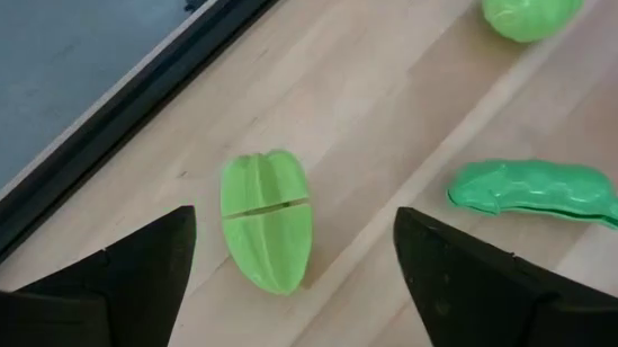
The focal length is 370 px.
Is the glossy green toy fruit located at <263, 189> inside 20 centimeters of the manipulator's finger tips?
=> Yes
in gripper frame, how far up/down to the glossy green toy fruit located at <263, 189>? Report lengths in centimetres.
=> 2.2 centimeters down
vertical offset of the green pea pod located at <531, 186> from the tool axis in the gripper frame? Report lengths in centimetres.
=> 2.3 centimeters down
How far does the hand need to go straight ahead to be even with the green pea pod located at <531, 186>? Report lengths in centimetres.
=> About 8.1 centimeters
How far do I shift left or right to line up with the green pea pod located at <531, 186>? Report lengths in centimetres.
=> 13.3 centimeters to the right
